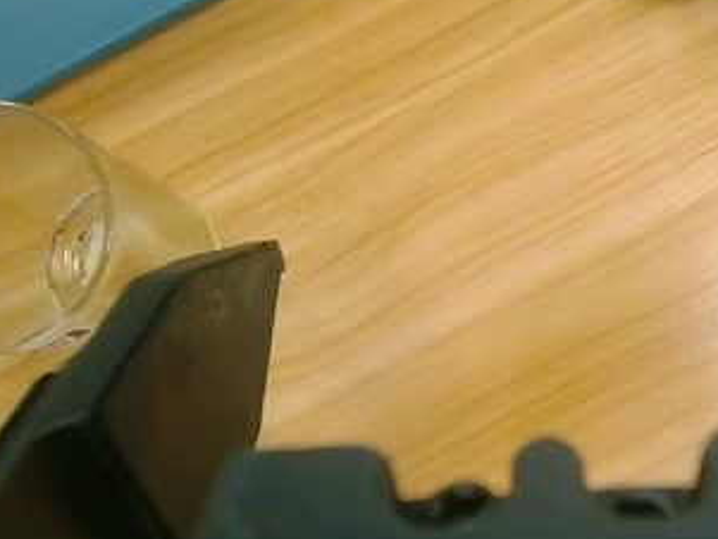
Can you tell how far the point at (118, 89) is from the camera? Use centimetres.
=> 31.6
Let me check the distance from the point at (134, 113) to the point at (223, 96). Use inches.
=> 1.4
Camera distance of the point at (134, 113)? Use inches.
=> 12.3
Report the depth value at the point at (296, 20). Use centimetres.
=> 30.4
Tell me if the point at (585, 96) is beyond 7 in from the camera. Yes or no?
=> yes
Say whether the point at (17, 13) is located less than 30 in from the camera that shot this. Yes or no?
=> yes
